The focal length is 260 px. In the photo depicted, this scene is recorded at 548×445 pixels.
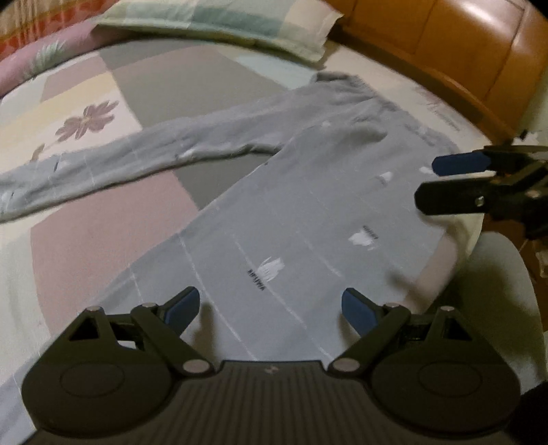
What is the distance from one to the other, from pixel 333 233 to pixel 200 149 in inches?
6.25

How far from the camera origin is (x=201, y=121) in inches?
10.38

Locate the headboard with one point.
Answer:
[462,51]

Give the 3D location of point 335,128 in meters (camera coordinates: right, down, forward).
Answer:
(0.080, -0.126, 0.290)

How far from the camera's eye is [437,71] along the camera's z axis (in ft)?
1.664

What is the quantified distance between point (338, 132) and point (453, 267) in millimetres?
208

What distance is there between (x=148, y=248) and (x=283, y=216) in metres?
0.119

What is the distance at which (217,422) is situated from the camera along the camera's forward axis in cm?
3.9

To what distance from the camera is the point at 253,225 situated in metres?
0.216

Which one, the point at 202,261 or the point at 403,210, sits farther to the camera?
the point at 403,210

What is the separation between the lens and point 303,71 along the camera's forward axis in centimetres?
45.0

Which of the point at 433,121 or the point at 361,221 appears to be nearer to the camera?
the point at 361,221

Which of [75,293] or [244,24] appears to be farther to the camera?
[244,24]

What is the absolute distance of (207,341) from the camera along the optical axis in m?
0.159

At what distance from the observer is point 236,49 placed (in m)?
0.483

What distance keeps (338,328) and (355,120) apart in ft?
0.940

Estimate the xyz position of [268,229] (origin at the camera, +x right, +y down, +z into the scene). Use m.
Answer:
(-0.002, -0.001, 0.216)

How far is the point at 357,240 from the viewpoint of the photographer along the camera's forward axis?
223 millimetres
